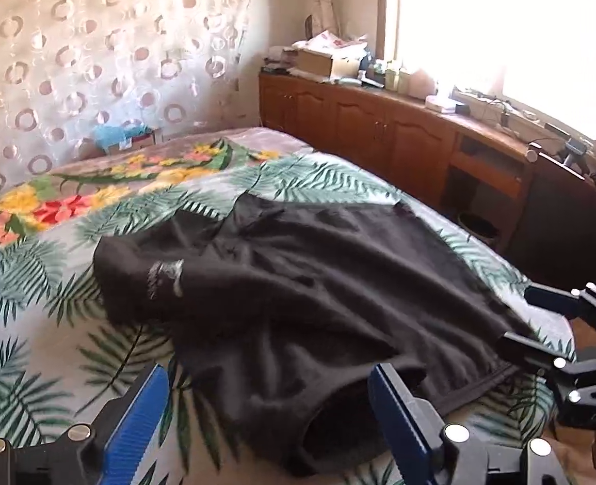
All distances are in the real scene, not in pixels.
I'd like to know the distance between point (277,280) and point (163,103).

About 201 centimetres

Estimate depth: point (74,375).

About 17 centimetres

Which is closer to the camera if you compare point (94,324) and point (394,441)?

Point (394,441)

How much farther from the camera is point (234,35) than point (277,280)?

About 159 centimetres

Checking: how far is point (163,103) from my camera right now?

About 179 centimetres

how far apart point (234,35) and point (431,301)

About 220 centimetres

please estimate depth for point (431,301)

About 25 centimetres

